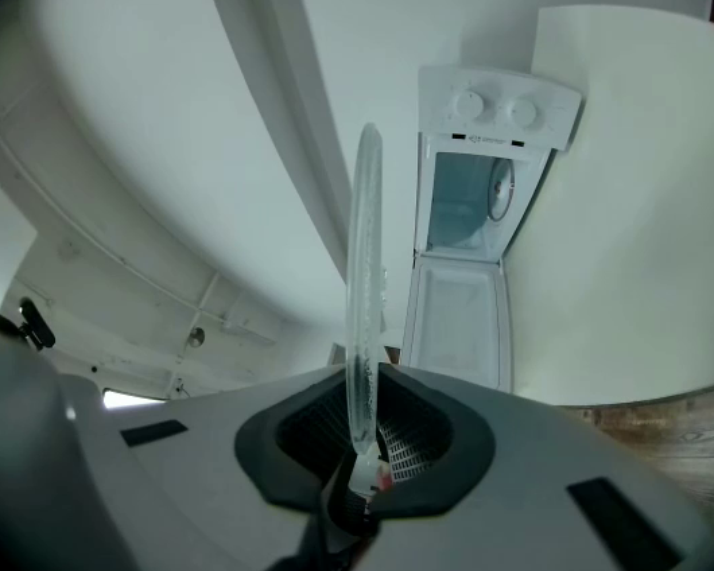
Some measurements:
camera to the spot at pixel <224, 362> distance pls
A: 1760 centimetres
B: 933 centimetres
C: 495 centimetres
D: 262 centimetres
D
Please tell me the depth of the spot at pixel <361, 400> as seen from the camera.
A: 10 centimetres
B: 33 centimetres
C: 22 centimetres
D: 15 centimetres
A
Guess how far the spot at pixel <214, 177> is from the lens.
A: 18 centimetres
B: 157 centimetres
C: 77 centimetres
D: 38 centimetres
C
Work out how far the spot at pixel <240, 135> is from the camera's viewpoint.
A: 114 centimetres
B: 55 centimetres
B
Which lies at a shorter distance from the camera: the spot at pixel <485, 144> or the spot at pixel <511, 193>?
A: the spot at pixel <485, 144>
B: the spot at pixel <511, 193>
A
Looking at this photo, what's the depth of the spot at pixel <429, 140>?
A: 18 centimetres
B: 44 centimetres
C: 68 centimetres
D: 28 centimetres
D
